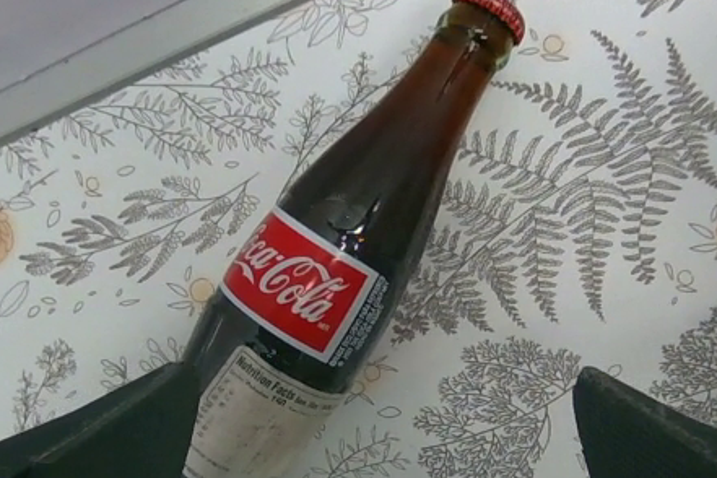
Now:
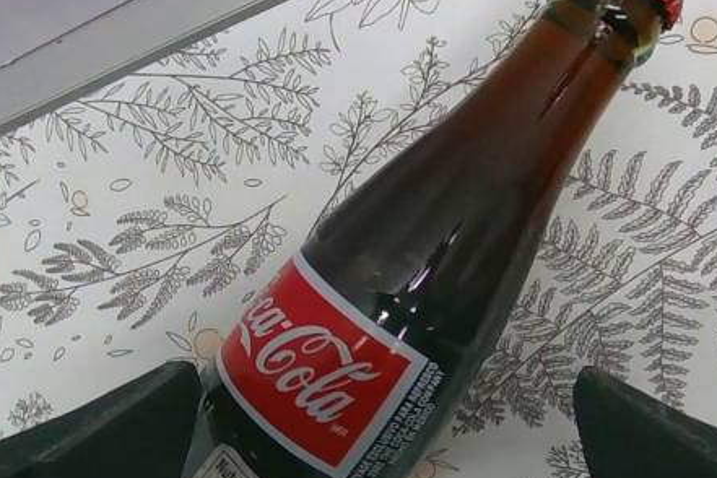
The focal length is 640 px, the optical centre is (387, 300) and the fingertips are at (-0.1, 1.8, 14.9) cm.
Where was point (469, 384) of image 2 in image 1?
[402, 303]
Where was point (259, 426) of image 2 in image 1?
[266, 329]
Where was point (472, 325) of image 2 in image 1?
[402, 250]
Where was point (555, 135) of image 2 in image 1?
[447, 121]
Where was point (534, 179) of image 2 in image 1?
[436, 152]
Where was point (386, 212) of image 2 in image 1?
[339, 174]
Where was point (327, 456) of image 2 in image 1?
[316, 345]
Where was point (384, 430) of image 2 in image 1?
[353, 324]
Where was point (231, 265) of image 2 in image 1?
[217, 228]
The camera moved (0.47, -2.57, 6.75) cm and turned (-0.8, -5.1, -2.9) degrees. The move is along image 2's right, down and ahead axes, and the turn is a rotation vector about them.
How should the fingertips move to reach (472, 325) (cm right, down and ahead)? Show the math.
In image 1: (402, 250)
Lens distortion: small
Without the rotation = (402, 250) rotated by (0.8, 5.1, 2.9) degrees = (462, 243)
Shift in y = 243 - 325 = -82 px
Pixels from centre = 243 - 300 = -57 px
Depth = (focal length · move down - pixels from centre · move ahead) / shift = (640 · (-2.57) - (-57) · 6.75) / (-82) = (-1644.8 - (-384.75)) / (-82) = -1260.05 / (-82) = 15.4 cm
Right of the camera = (x - centre x) · depth / focal length = (472 - 387) · 15.4 / 640 = 2.0 cm
Down from the camera = (y - centre y) · depth / focal length = (325 - 300) · 15.4 / 640 = 0.6 cm
Offset = (right, down, depth) - fingertips = (2.0, 0.6, 15.4) - (-0.1, 1.8, 14.9) = (2.1, -1.2, 0.5) cm
Would the fingertips close on that exact spot? maybe
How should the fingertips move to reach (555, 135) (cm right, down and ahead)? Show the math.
In image 1: (447, 121)
Lens distortion: small
Without the rotation = (447, 121) rotated by (0.8, 5.1, 2.9) degrees = (515, 114)
Shift in x = 515 - 555 = -40 px
Pixels from centre = 515 - 387 = 128 px
Depth = (focal length · move right - pixels from centre · move ahead) / shift = (640 · 0.47 - 128 · 6.75) / (-40) = (300.8 - 864) / (-40) = -563.2 / (-40) = 14.1 cm
Right of the camera = (x - centre x) · depth / focal length = (555 - 387) · 14.1 / 640 = 3.7 cm
Down from the camera = (y - centre y) · depth / focal length = (135 - 300) · 14.1 / 640 = -3.6 cm
Offset = (right, down, depth) - fingertips = (3.7, -3.6, 14.1) - (-0.1, 1.8, 14.9) = (3.8, -5.4, -0.8) cm
Would the fingertips close on that exact spot? no
